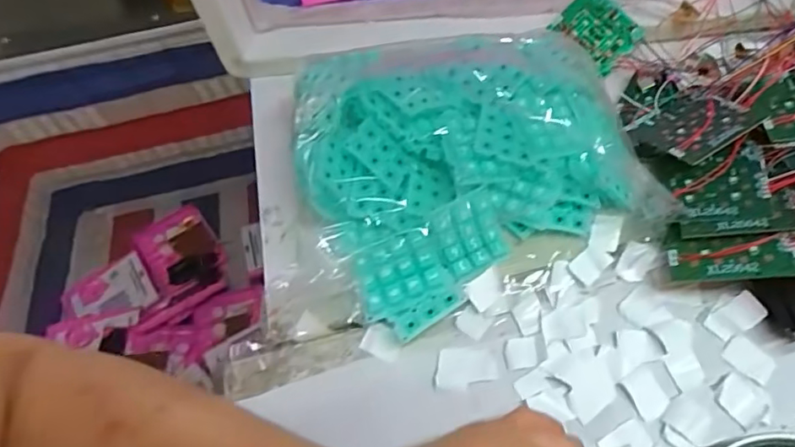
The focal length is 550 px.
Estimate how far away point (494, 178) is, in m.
0.365
